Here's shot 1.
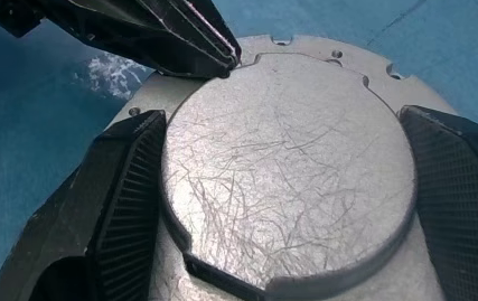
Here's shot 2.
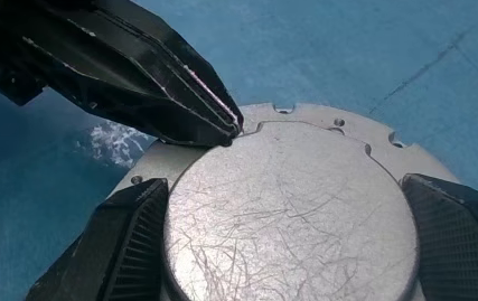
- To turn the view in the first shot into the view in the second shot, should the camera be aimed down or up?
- up
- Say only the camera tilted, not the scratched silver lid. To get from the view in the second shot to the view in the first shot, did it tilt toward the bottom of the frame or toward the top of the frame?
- toward the bottom of the frame
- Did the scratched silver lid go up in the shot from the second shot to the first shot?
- yes
